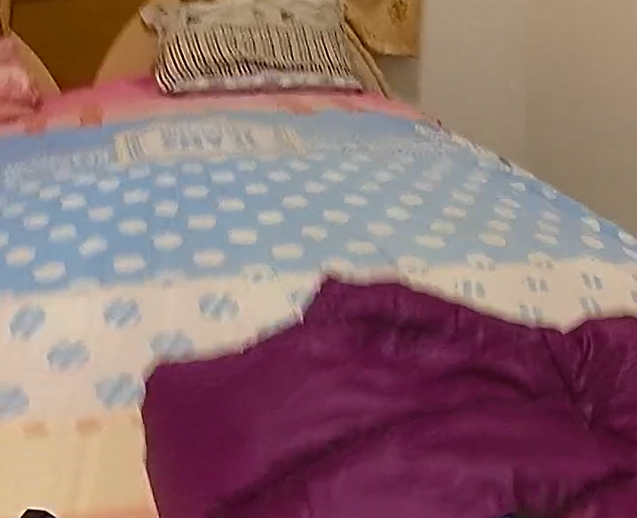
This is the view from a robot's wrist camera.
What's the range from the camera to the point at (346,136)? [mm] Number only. 969
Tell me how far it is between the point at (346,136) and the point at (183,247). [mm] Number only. 533
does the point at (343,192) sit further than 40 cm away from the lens Yes
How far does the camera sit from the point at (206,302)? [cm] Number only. 42.1
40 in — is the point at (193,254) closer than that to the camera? Yes
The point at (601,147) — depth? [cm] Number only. 161.0
